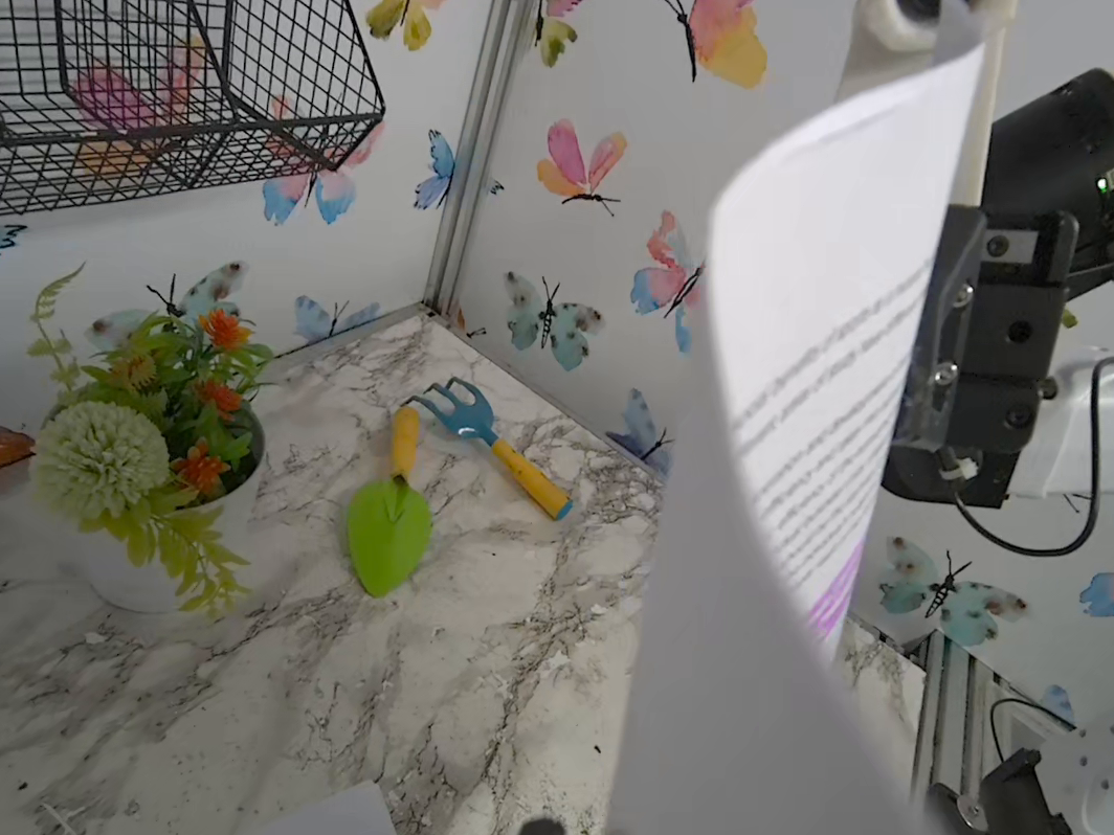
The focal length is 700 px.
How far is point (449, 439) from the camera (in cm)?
74.7
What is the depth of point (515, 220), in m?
0.898
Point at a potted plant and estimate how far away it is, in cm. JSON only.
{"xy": [150, 446], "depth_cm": 39.7}
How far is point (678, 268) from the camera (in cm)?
81.2
